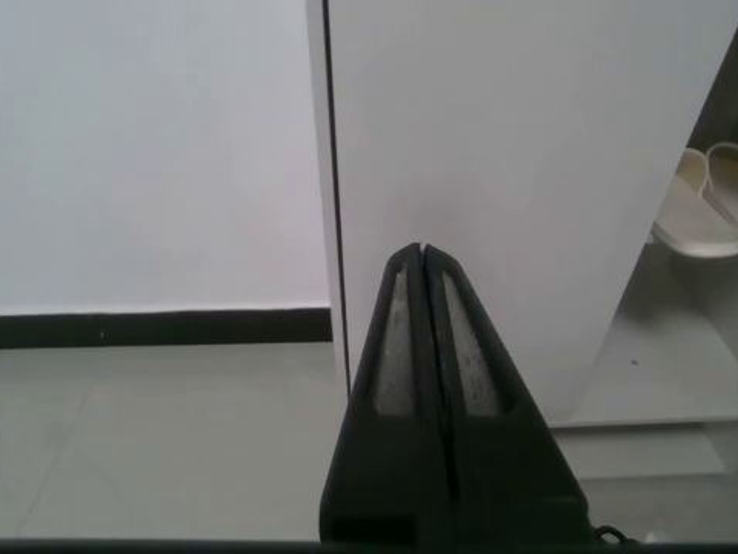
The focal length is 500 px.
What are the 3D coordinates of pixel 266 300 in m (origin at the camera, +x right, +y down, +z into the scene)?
(-0.143, 0.033, 0.707)

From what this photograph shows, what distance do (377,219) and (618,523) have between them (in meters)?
0.488

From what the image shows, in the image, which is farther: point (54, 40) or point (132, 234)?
point (132, 234)

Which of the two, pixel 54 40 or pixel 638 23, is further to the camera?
pixel 54 40

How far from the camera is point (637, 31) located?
257 mm

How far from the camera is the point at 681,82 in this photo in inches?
10.83

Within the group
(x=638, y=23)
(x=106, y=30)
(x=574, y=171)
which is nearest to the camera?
(x=638, y=23)

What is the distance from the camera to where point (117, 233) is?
632 mm

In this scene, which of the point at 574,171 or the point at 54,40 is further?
the point at 54,40

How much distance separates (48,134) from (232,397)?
37.9 centimetres

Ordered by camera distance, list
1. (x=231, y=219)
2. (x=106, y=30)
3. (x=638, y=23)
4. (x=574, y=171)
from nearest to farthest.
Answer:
(x=638, y=23), (x=574, y=171), (x=106, y=30), (x=231, y=219)

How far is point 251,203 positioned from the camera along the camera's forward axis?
611 millimetres

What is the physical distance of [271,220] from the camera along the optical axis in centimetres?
62.6

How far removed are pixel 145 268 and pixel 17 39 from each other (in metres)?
0.283

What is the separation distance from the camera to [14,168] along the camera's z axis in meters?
0.575

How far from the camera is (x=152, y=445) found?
634mm

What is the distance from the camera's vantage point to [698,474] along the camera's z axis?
1.964 ft

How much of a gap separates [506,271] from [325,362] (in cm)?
42.0

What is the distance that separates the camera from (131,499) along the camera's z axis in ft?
1.911

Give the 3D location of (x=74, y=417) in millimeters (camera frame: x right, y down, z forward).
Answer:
(-387, 185, 665)

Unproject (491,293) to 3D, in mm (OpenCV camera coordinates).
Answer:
(89, 12, 369)

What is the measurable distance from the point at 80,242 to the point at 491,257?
53.4 cm

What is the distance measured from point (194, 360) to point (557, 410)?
0.501 meters
